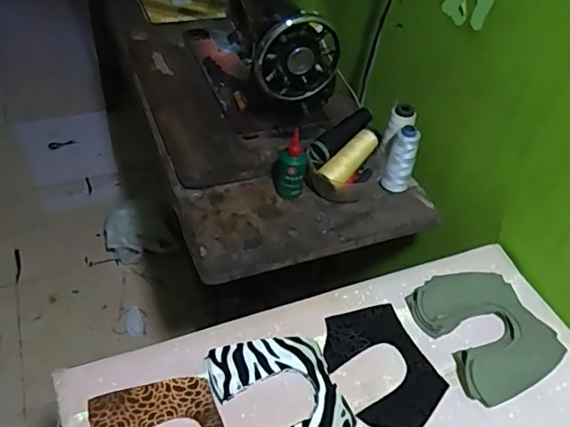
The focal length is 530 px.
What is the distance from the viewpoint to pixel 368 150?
0.822 m

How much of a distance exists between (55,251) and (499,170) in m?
1.314

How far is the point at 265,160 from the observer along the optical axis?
869mm

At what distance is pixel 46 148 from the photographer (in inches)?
76.31

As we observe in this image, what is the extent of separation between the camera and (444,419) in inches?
23.41

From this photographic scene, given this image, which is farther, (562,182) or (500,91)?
(500,91)

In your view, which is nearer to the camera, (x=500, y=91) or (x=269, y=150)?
(x=500, y=91)

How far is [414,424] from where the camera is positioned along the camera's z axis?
1.938 feet

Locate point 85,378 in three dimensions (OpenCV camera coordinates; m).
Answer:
(-0.220, 0.181, 0.595)

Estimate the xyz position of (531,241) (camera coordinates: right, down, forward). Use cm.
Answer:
(34.3, 3.8, 73.8)

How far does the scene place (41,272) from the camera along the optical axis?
5.114 ft

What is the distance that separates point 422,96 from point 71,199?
4.271 feet

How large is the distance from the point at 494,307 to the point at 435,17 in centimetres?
46.9

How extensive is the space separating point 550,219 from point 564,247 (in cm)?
3.9

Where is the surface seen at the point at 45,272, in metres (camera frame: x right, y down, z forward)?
(-0.693, 0.171, 1.561)

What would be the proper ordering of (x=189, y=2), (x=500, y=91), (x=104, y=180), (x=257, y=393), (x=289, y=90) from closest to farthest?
(x=257, y=393) → (x=500, y=91) → (x=289, y=90) → (x=189, y=2) → (x=104, y=180)

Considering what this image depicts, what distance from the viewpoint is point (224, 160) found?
0.849 m

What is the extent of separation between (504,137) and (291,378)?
44.6 cm

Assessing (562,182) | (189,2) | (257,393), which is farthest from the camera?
(189,2)

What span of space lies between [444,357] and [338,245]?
0.216m

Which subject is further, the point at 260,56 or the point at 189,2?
the point at 189,2

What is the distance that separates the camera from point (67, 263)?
5.223 ft

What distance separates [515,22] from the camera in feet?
2.257
